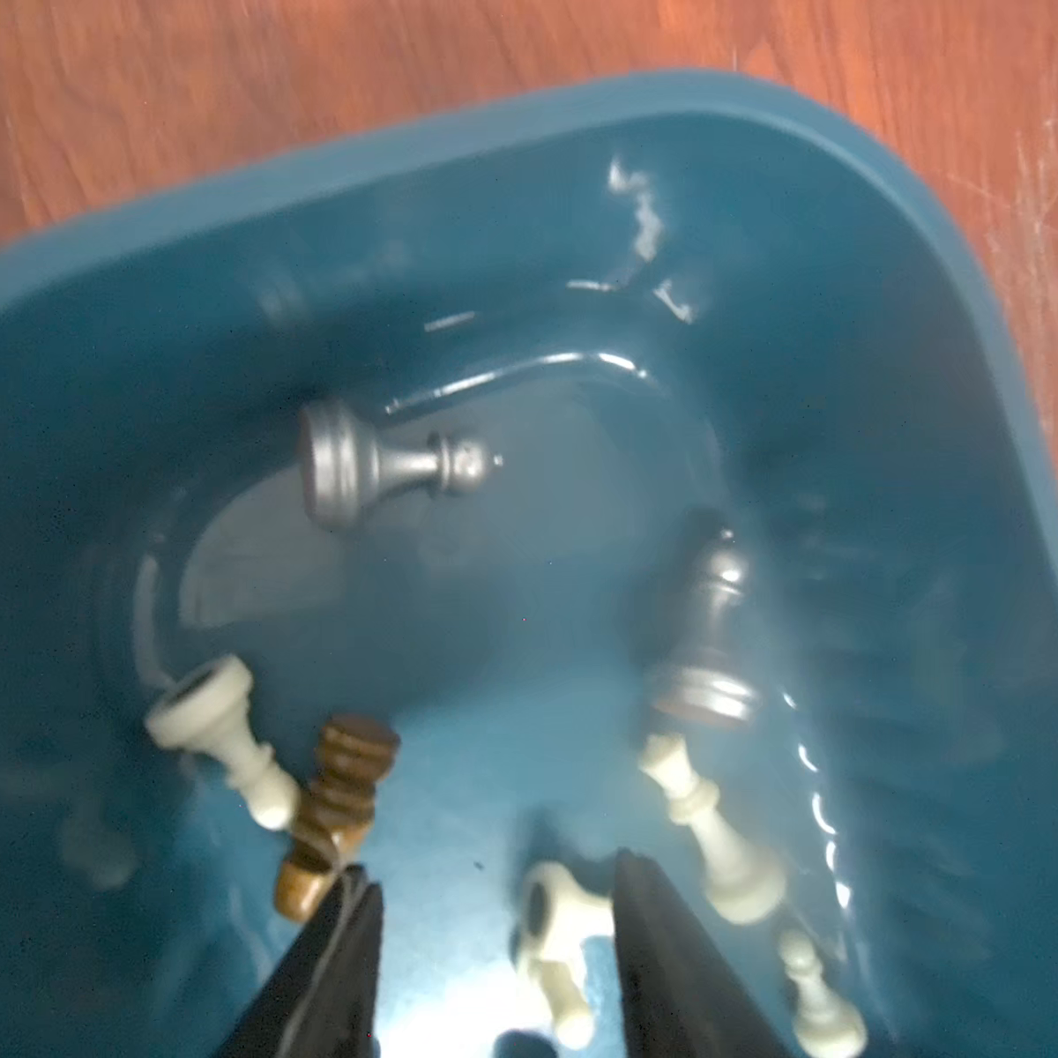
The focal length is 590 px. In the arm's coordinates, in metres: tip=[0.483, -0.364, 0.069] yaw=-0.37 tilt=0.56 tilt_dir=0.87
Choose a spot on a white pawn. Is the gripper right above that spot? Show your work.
White pawn: pixel (741, 868)
Where the gripper would land: (470, 776)
Error right in the image ≈ 0.066 m
Error up in the image ≈ -0.024 m
Image right, in the arm's axes = (cos(yaw), sin(yaw)) = (cos(-0.37), sin(-0.37)) = (0.932, -0.362)
Image up, in the arm's axes = (-sin(yaw), cos(yaw)) = (0.362, 0.932)
Move = error right × image right + error up × image up = 0.066 × (0.932, -0.362) + (-0.024) × (0.362, 0.932) = (0.053, -0.046) m
Goal = tip + move = (0.483, -0.364) + (0.053, -0.046) = (0.536, -0.410) m
Distance to move = √(0.053² + (-0.046)²) = 0.070 m
Lined up (within 0.02 m)? 0.070 ≥ 0.02, so no
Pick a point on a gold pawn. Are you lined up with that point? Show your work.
Gold pawn: pixel (360, 743)
Where the gripper would land: (470, 776)
Error right in the image ≈ -0.024 m
Error up in the image ≈ 0.010 m
Image right, in the arm's axes = (cos(yaw), sin(yaw)) = (cos(-0.37), sin(-0.37)) = (0.932, -0.362)
Image up, in the arm's axes = (-sin(yaw), cos(yaw)) = (0.362, 0.932)
Move = error right × image right + error up × image up = -0.024 × (0.932, -0.362) + 0.010 × (0.362, 0.932) = (-0.019, 0.018) m
Goal = tip + move = (0.483, -0.364) + (-0.019, 0.018) = (0.464, -0.346) m
Distance to move = √((-0.019)² + 0.018²) = 0.026 m
Lined up (within 0.02 m)? 0.026 ≥ 0.02, so no
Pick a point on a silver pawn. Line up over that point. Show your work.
Silver pawn: pixel (353, 468)
Where the gripper would land: (470, 776)
Error right in the image ≈ -0.026 m
Error up in the image ≈ 0.065 m
Image right, in the arm's axes = (cos(yaw), sin(yaw)) = (cos(-0.37), sin(-0.37)) = (0.932, -0.362)
Image up, in the arm's axes = (-sin(yaw), cos(yaw)) = (0.362, 0.932)
Move = error right × image right + error up × image up = -0.026 × (0.932, -0.362) + 0.065 × (0.362, 0.932) = (-0.001, 0.070) m
Goal = tip + move = (0.483, -0.364) + (-0.001, 0.070) = (0.482, -0.294) m
Distance to move = √((-0.001)² + 0.070²) = 0.070 m
Lined up before moving (within 0.02 m)? 0.070 ≥ 0.02, so no
